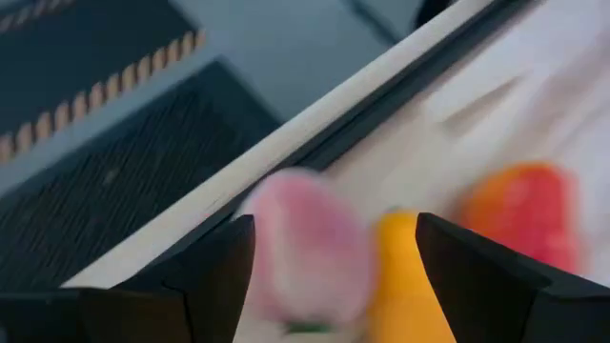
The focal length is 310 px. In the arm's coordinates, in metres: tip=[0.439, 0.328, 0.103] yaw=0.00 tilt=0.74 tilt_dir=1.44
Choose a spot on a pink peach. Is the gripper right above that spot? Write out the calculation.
Pink peach: at (305, 250)
Going straight down, the gripper lands at: (325, 239)
Error right in the image: about -0.009 m
Error up in the image: about -0.004 m
Image right, in the arm's axes = (cos(yaw), sin(yaw)) = (cos(0.00), sin(0.00)) = (1.000, 0.000)
Image up, in the arm's axes = (-sin(yaw), cos(yaw)) = (0.000, 1.000)
Move = error right * image right + error up * image up = -0.009 * (1.000, 0.000) + (-0.004) * (0.000, 1.000) = (-0.009, -0.004) m
Goal = tip + move = (0.439, 0.328) + (-0.009, -0.004) = (0.430, 0.324) m
Length of the move = sqrt((-0.009)^2 + (-0.004)^2) = 0.010 m
Lined up (within 0.02 m)? 0.010 < 0.02, so yes
